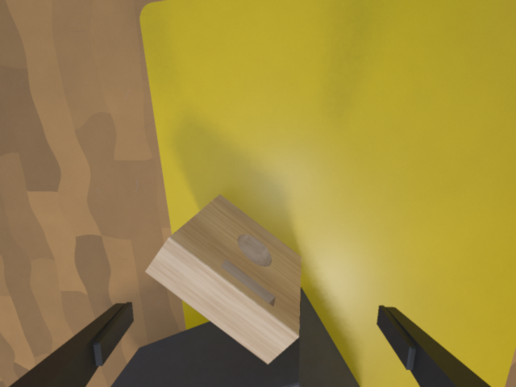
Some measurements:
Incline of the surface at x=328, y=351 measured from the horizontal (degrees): 90
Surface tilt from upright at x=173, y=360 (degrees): 0
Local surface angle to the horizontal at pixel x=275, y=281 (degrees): 90
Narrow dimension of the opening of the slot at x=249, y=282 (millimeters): 9
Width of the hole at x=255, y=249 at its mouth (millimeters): 30
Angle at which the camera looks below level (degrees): 71
